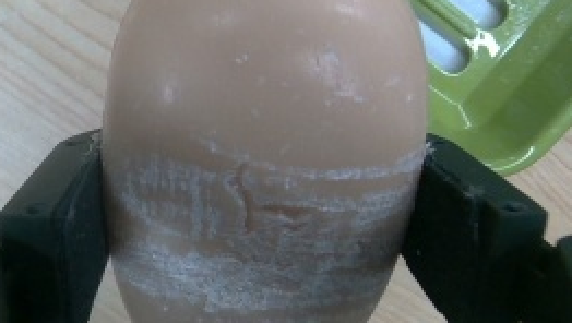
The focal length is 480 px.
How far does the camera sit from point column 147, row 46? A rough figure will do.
Approximately 7 cm.
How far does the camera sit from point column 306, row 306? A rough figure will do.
Approximately 8 cm.
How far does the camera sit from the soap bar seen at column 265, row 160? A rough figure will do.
Approximately 7 cm.
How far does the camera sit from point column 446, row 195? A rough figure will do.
Approximately 8 cm.
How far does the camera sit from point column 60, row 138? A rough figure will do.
Approximately 17 cm.
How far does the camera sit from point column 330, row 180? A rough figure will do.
Approximately 7 cm.
